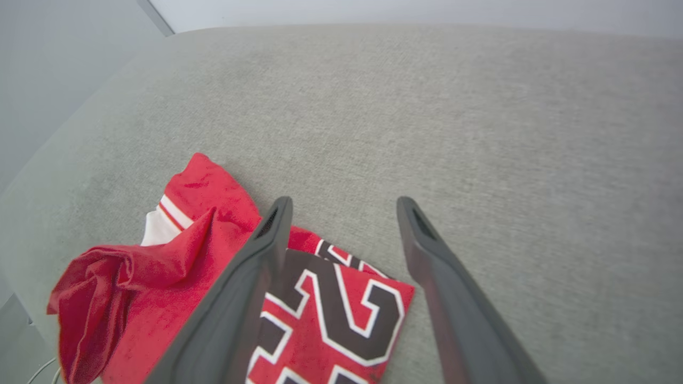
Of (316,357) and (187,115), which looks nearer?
(316,357)

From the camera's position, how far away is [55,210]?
0.289 metres

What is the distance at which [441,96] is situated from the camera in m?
0.230

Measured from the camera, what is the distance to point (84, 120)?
396 millimetres

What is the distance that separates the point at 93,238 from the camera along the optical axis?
249mm

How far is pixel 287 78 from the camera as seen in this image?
1.000ft

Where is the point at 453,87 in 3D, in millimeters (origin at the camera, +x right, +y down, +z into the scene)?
(103, -92, 234)

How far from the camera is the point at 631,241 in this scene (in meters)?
0.138

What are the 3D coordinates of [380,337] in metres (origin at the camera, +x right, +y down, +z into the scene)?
(0.021, 0.077, 0.135)

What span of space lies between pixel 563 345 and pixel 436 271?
0.114 m

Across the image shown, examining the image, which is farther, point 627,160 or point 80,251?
point 80,251

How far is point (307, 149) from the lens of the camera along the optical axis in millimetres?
233

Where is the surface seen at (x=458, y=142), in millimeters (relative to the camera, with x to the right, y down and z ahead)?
(90, -36, 199)

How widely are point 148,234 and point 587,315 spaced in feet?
0.932

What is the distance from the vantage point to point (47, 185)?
1.055 ft

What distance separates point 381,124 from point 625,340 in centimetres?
20.0

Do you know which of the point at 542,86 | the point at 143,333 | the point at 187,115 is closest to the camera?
the point at 143,333

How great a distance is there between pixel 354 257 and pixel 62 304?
17.8 cm

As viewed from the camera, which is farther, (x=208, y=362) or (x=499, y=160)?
(x=499, y=160)

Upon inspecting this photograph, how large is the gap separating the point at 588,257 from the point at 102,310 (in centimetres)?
29.2

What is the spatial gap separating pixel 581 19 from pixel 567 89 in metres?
0.288

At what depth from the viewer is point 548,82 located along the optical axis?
0.703 ft

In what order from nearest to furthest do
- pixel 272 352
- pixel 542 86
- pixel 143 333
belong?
pixel 272 352 < pixel 143 333 < pixel 542 86
